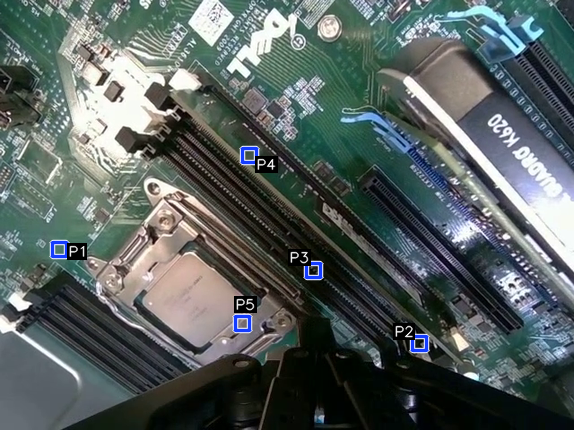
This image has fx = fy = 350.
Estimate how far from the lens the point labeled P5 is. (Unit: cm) 16.6
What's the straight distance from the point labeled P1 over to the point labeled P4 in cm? 12.1
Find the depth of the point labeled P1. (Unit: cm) 17.3
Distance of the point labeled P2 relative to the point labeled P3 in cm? 5.7
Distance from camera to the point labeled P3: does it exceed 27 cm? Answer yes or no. no
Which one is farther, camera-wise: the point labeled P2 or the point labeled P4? point labeled P2
